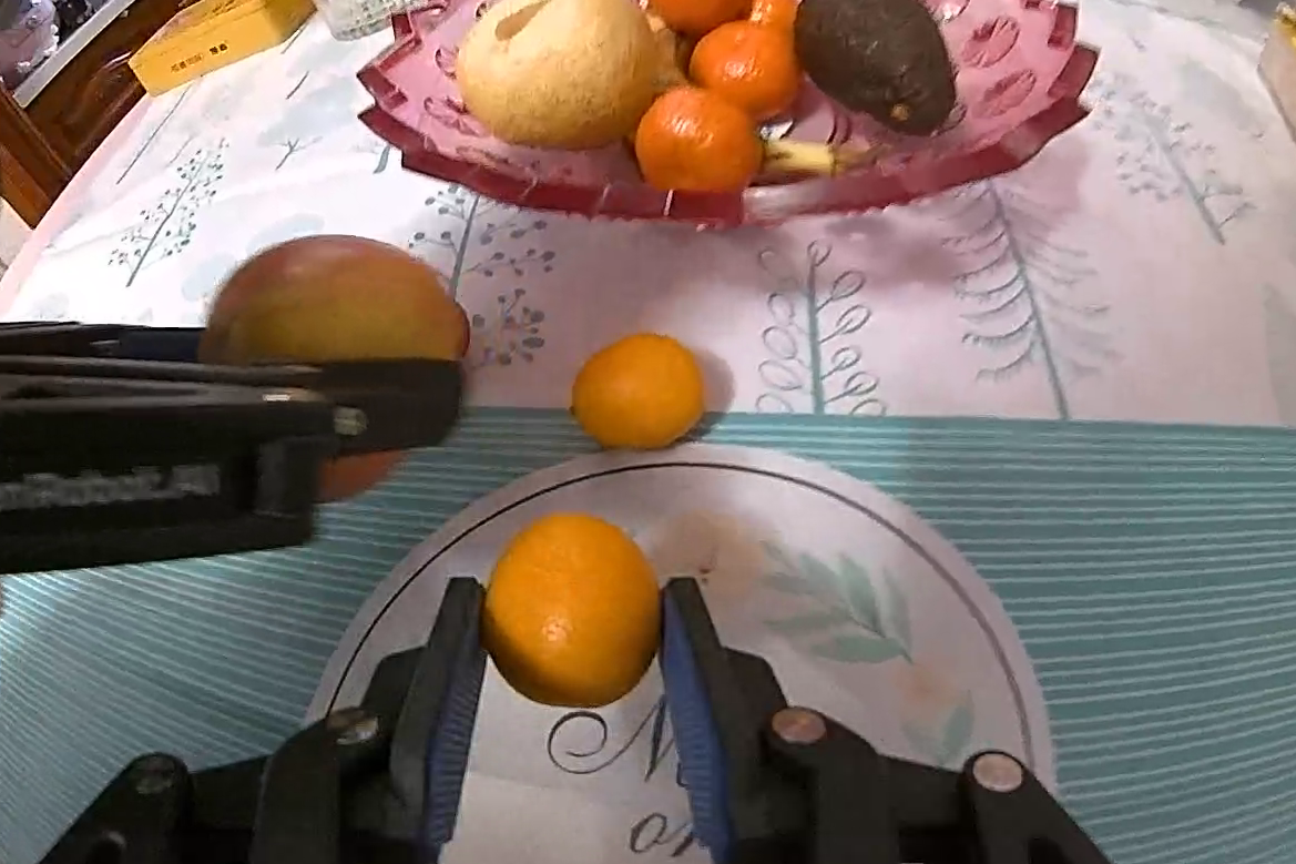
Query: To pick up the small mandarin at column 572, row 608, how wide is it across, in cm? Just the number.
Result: 3.1
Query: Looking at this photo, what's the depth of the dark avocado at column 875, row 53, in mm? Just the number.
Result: 192
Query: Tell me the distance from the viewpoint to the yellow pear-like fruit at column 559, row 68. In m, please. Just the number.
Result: 0.193
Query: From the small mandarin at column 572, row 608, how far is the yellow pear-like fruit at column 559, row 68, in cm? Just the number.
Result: 16.5
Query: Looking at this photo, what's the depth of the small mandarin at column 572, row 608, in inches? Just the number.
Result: 4.2
